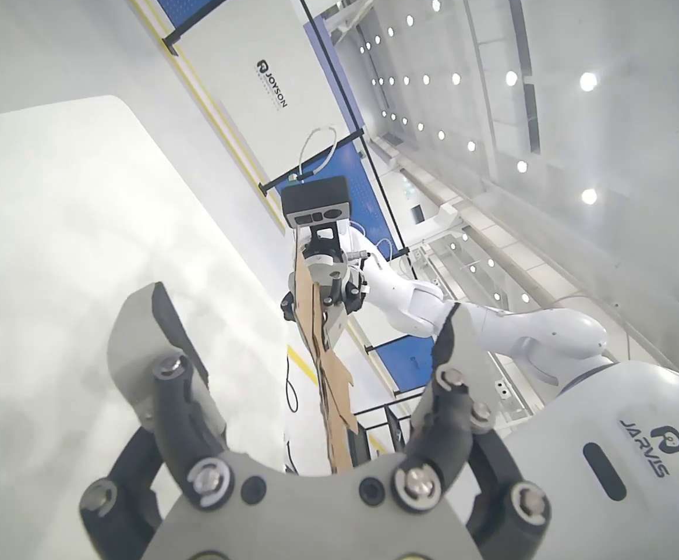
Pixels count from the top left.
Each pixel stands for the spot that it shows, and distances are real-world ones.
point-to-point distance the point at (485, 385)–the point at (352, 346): 3.82 meters
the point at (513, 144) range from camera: 4.63 meters
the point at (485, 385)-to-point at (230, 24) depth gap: 2.13 meters
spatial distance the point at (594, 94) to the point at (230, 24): 3.96 meters
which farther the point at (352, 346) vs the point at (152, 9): the point at (352, 346)
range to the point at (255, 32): 2.26 meters
